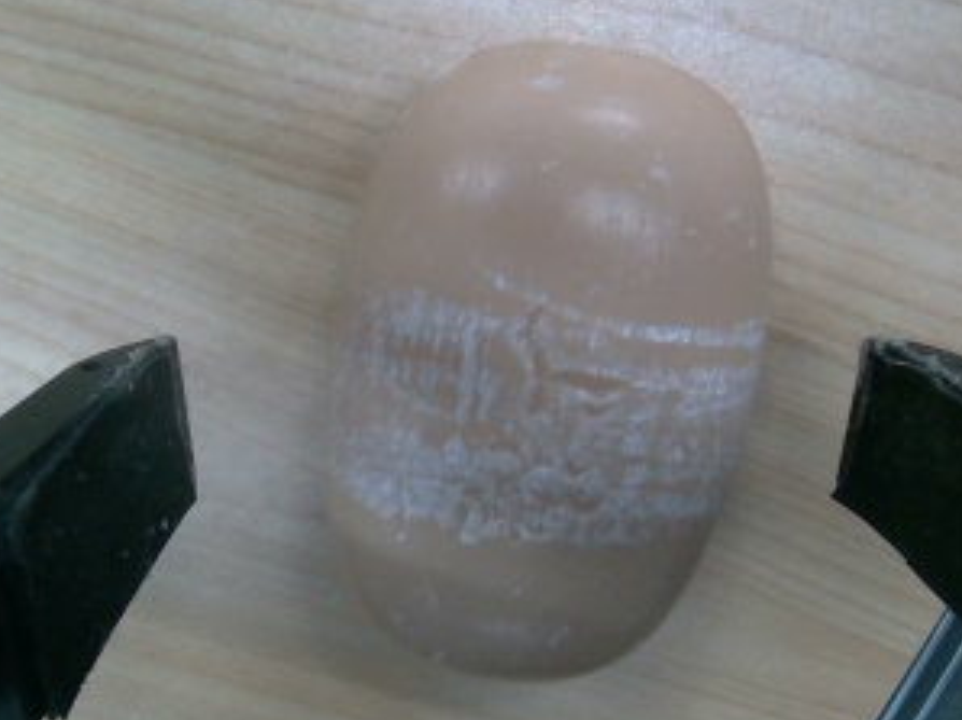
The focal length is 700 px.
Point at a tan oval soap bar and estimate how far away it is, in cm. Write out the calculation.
Position in the image: (550, 347)
Edges: (346, 326), (753, 396)
Apparent size = √((753 − 346)² + (396 − 326)²) = 413 px
True size ≈ 5.3 cm
Distance from the camera = focal length × true size / apparent size = 700 × 5.3 / 413 = 9.0 cm
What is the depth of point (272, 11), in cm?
9.9
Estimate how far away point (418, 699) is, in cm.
13.2
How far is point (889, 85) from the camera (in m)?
0.101
